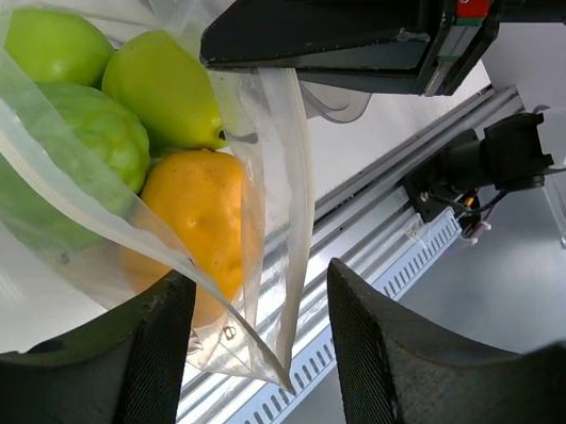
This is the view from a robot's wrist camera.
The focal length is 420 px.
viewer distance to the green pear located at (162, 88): 19.2 cm
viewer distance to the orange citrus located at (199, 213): 17.8 cm
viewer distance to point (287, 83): 14.6 cm
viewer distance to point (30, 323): 27.7 cm
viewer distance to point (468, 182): 55.8 cm
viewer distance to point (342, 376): 12.9 cm
